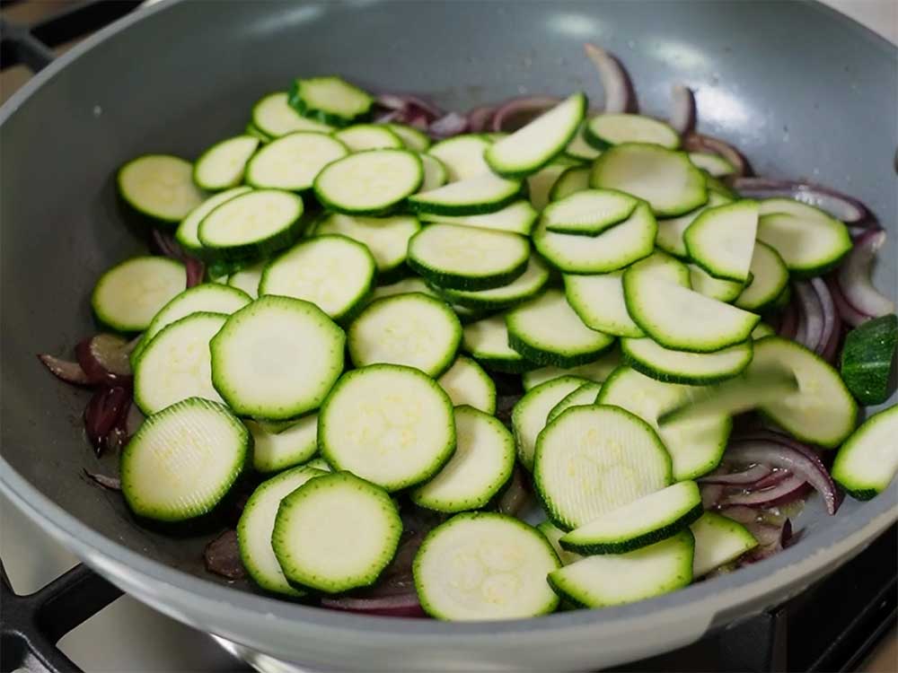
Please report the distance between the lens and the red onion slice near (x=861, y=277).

About 54.9 cm

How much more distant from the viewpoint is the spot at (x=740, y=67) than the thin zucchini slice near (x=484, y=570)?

About 17.3 cm

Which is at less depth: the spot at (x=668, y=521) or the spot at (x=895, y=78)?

The spot at (x=668, y=521)

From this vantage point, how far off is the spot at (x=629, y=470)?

About 46.6 cm

